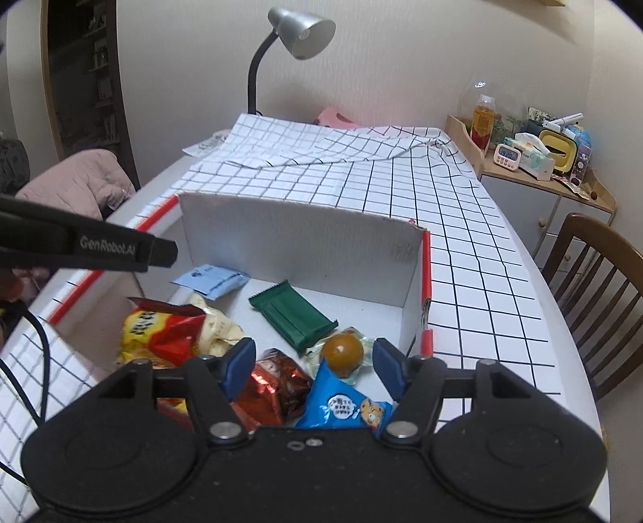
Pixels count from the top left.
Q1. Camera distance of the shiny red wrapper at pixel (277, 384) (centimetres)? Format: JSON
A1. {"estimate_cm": 19.7}

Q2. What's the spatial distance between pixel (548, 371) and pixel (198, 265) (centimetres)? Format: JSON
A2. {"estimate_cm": 46.0}

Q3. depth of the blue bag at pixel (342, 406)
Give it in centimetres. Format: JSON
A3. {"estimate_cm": 19.7}

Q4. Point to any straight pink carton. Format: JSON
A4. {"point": null}

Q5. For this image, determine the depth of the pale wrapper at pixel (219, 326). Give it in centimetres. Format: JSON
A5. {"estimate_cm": 26.9}

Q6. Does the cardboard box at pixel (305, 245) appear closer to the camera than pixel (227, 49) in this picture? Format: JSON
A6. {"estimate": true}

